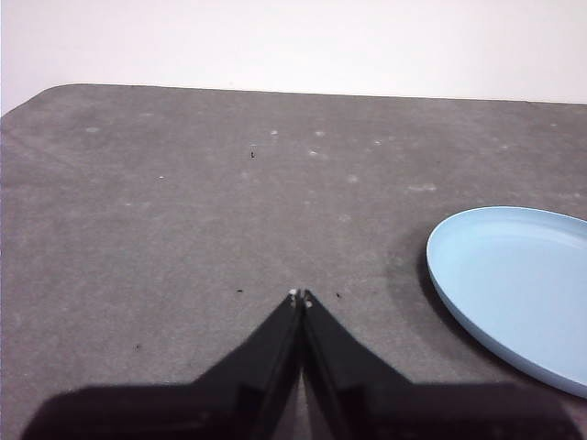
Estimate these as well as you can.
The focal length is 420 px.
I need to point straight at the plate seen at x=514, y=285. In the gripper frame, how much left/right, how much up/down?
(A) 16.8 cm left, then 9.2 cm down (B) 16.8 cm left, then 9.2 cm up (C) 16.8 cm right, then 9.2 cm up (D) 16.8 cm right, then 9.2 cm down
(D) 16.8 cm right, then 9.2 cm down

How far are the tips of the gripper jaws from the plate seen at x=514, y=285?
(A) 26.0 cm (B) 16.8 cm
(A) 26.0 cm

